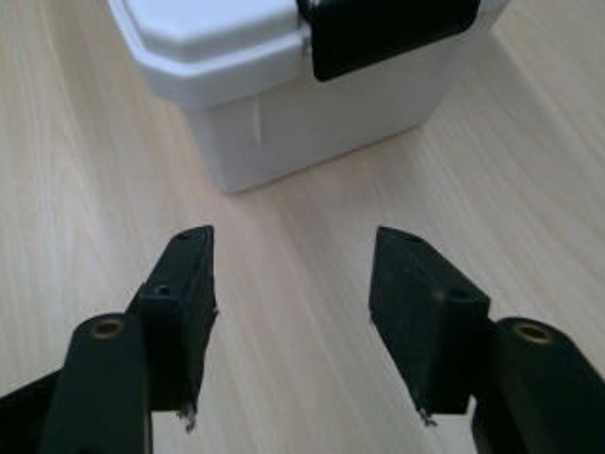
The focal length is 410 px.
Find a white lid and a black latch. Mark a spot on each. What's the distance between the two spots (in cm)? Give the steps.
White lid: pixel (216, 48), depth ≈ 13.5 cm
Black latch: pixel (365, 31), depth ≈ 14.1 cm
Gap in the image plane ≈ 5.2 cm
Depth gap = 14.1 − 13.5 = 0.6 cm
Total distance = √(gap in the image plane² + depth gap²) = √(5.2² + 0.6²) = 5.2 cm
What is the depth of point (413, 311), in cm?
8.1
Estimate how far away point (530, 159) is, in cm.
27.0
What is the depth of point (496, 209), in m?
0.261
